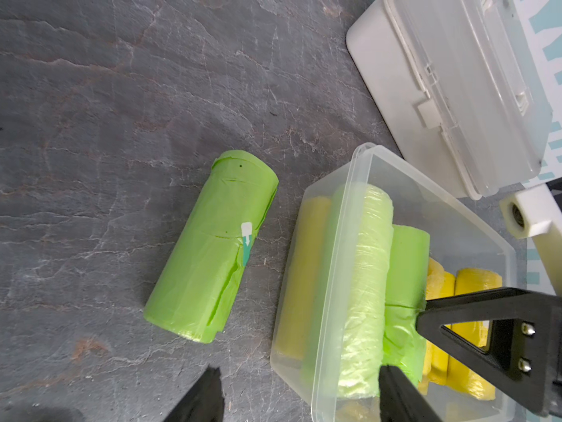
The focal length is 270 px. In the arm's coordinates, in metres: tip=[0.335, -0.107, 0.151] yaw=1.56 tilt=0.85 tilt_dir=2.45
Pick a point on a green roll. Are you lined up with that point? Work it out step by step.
Green roll: pixel (188, 307)
Spot straight below the gripper: (211, 337)
Gap right in the picture ≈ -0.015 m
Gap up in the picture ≈ 0.019 m
Picture right, in the arm's axes = (cos(yaw), sin(yaw)) = (cos(1.56), sin(1.56)) = (0.011, 1.000)
Picture up, in the arm's axes = (-sin(yaw), cos(yaw)) = (-1.000, 0.011)
Move = gap right · picture right + gap up · picture up = -0.015 · (0.011, 1.000) + 0.019 · (-1.000, 0.011) = (-0.019, -0.015) m
Goal = tip + move = (0.335, -0.107) + (-0.019, -0.015) = (0.316, -0.122) m
Length of the move = √((-0.019)² + (-0.015)²) = 0.024 m
Lined up (within 0.02 m)? 0.024 ≥ 0.02, so no
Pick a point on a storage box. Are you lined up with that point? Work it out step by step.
Storage box: pixel (441, 55)
Spot straight below the gripper: (211, 337)
Gap right in the picture ≈ 0.208 m
Gap up in the picture ≈ 0.247 m
Picture right, in the arm's axes = (cos(yaw), sin(yaw)) = (cos(1.56), sin(1.56)) = (0.011, 1.000)
Picture up, in the arm's axes = (-sin(yaw), cos(yaw)) = (-1.000, 0.011)
Move = gap right · picture right + gap up · picture up = 0.208 · (0.011, 1.000) + 0.247 · (-1.000, 0.011) = (-0.245, 0.211) m
Goal = tip + move = (0.335, -0.107) + (-0.245, 0.211) = (0.090, 0.104) m
Length of the move = √((-0.245)² + 0.211²) = 0.323 m
Lined up (within 0.02 m)? 0.323 ≥ 0.02, so no
